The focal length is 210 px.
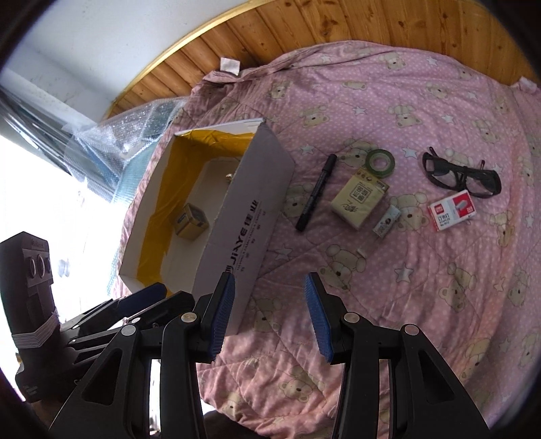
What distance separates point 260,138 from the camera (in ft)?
0.83

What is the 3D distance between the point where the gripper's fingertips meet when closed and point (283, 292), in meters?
0.18

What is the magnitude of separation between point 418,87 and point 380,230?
1.050 ft

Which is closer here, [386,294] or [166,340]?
[166,340]

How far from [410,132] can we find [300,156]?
0.20 meters

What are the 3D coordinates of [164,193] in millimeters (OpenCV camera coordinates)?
(-210, -61, 383)

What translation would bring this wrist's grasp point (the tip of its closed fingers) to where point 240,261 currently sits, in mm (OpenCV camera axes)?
(-39, 14, 144)

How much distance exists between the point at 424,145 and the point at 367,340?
33.1 cm

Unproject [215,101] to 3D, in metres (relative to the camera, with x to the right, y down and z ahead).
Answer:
(-0.156, -0.362, 0.529)

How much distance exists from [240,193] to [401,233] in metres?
0.22

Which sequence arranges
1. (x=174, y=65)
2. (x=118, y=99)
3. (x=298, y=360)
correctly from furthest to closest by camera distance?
(x=118, y=99) > (x=174, y=65) > (x=298, y=360)

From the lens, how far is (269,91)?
419 mm

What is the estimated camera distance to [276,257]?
1.036ft

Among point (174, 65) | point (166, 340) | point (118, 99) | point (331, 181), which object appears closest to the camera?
point (166, 340)

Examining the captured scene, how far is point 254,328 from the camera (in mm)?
292

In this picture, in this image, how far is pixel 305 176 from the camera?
13.24 inches

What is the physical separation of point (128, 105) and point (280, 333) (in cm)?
108.0

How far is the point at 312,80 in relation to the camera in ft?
1.27

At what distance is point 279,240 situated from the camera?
1.057 ft

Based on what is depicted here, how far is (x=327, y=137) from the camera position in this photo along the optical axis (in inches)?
13.32

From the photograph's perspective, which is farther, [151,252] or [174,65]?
[174,65]

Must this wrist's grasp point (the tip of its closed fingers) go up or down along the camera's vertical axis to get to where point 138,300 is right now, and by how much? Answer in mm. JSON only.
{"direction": "down", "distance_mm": 37}

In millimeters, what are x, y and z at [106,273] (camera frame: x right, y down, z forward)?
(-620, 190, 605)

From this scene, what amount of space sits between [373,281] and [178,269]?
369 millimetres

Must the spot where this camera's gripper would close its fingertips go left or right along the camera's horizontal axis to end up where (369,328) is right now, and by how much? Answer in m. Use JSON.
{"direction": "right", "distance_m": 0.039}

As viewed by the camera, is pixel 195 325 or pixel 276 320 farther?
pixel 276 320

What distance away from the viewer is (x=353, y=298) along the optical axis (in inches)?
9.65
